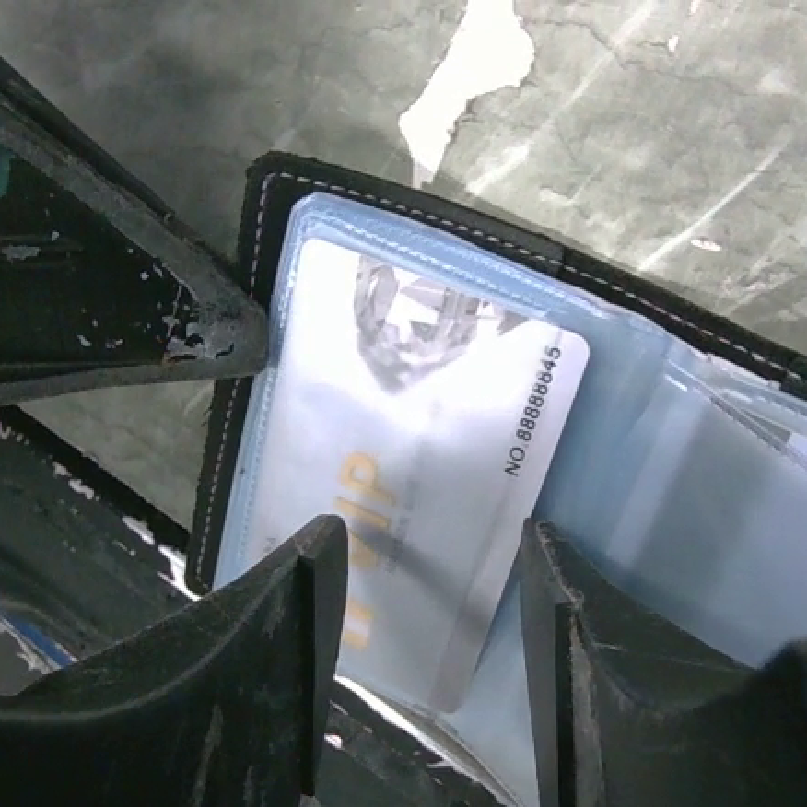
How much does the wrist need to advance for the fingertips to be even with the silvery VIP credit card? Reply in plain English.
Approx. 1.6 cm.
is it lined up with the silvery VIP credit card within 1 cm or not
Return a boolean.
False
